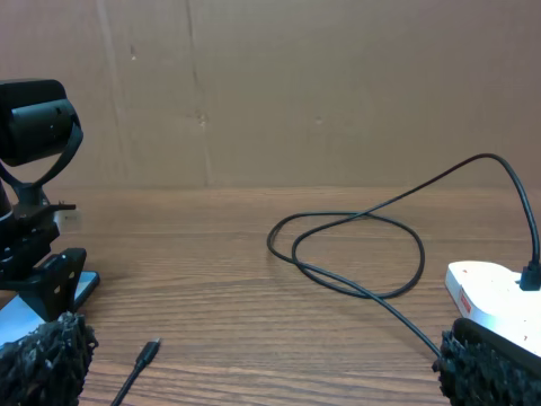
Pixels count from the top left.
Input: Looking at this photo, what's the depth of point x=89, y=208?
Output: 598 millimeters
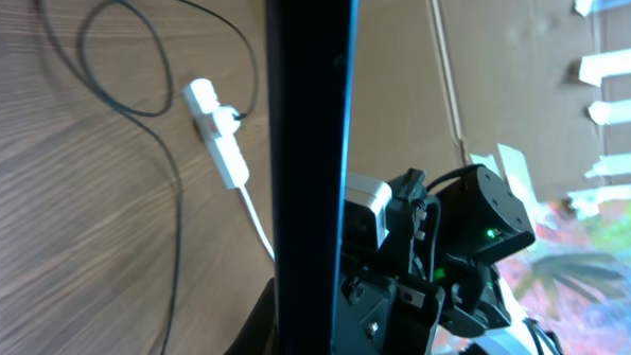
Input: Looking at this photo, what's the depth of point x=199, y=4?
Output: 684 millimeters
